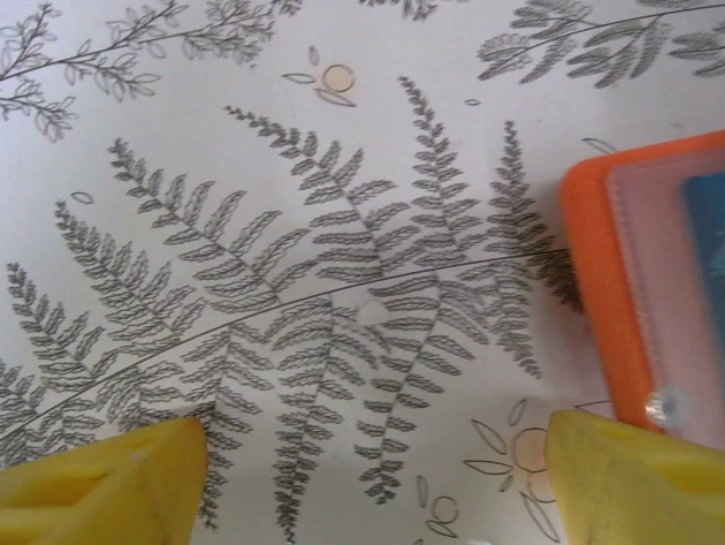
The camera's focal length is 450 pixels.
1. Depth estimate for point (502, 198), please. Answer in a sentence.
The estimated depth of point (502, 198) from the camera is 0.108 m.
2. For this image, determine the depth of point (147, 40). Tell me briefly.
The camera is separated from point (147, 40) by 0.111 m.
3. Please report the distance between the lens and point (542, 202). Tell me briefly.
The scene depth at point (542, 202) is 0.108 m.
